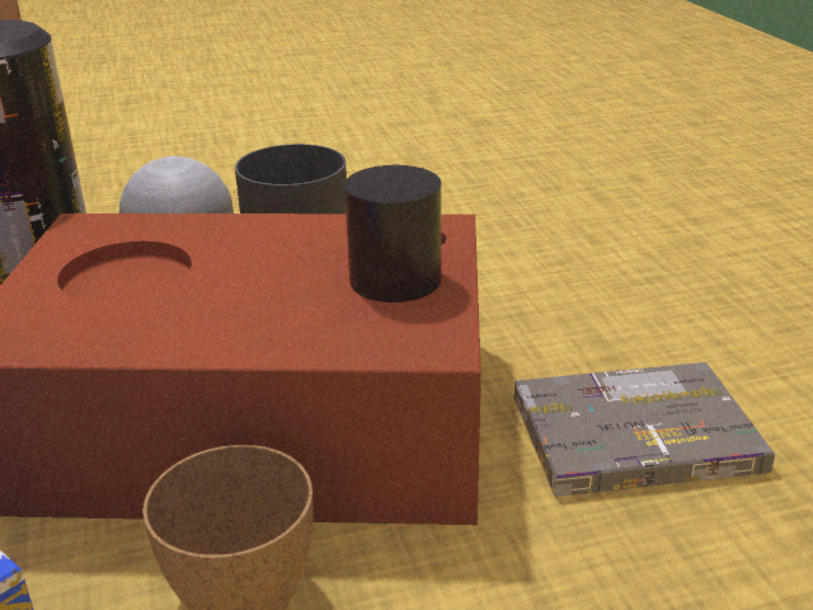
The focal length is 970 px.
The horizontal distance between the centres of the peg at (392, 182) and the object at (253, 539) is 103 millimetres.
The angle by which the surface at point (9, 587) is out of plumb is 0 deg.
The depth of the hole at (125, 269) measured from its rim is 6 millimetres.
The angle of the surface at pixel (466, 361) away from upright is 90 deg.
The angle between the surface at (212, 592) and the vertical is 9 deg.
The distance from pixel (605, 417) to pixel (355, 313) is 107 millimetres.
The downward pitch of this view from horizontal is 30 deg.
